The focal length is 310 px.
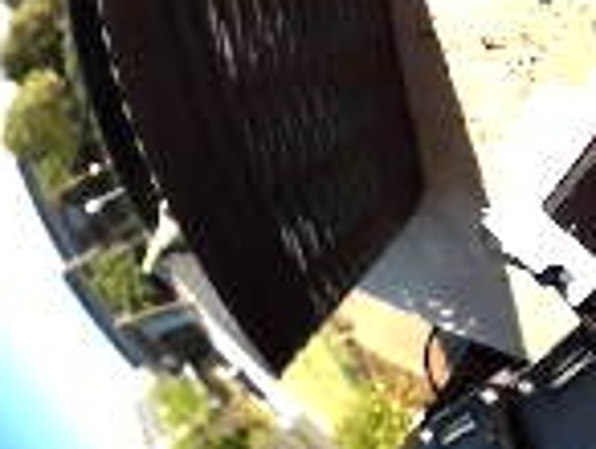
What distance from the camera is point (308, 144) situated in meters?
0.13

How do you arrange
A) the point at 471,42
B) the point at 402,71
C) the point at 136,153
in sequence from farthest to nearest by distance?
1. the point at 136,153
2. the point at 402,71
3. the point at 471,42

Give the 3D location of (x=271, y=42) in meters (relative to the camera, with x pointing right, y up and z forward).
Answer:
(-0.013, 0.066, 0.107)

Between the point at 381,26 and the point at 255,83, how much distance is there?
8.9cm

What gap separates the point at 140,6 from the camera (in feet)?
0.25

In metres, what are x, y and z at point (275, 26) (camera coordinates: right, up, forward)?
(-0.013, 0.073, 0.106)

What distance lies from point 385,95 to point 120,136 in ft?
0.96

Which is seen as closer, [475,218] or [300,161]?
[300,161]

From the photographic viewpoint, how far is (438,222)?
21.0cm

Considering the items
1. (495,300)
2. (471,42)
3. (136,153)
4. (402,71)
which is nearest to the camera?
(471,42)

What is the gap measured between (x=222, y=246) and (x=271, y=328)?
42 mm

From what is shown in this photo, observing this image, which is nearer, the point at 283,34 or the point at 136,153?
the point at 283,34

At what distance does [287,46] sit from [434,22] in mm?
83

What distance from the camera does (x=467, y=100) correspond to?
0.14 metres

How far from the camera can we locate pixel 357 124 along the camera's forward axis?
146mm

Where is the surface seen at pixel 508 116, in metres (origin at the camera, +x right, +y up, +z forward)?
(0.104, 0.054, 0.126)

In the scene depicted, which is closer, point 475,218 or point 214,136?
point 214,136

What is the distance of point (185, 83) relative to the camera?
9.1cm

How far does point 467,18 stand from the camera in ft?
0.37

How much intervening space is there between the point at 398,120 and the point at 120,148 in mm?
299

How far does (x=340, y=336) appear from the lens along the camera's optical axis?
2358mm

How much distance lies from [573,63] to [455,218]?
0.13 metres

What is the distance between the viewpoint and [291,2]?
107 mm
